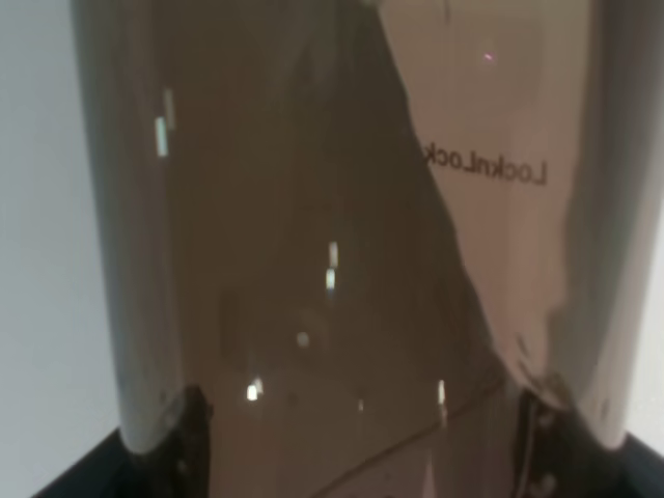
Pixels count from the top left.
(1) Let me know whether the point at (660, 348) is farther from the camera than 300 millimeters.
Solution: Nope.
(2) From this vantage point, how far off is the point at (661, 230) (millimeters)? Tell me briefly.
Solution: Somewhere near 251 millimeters.
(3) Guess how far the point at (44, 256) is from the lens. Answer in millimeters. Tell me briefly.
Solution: It's 255 millimeters away.
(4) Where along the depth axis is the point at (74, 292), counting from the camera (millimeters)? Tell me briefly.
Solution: The camera is 258 millimeters from the point at (74, 292).
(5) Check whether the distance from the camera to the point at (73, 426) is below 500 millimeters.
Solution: Yep.
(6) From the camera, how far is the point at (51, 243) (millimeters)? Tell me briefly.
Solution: Looks like 256 millimeters.
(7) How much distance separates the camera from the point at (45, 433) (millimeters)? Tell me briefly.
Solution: It's roughly 261 millimeters from the lens.
